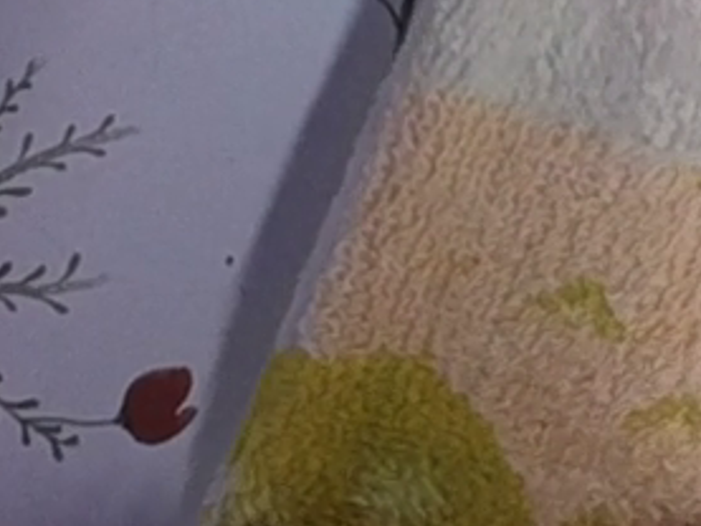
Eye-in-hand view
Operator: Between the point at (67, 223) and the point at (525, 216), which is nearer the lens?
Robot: the point at (525, 216)
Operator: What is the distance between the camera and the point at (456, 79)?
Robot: ~3.6 inches
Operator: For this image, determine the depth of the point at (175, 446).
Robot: ~4.3 inches
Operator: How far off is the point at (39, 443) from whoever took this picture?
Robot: ~4.5 inches
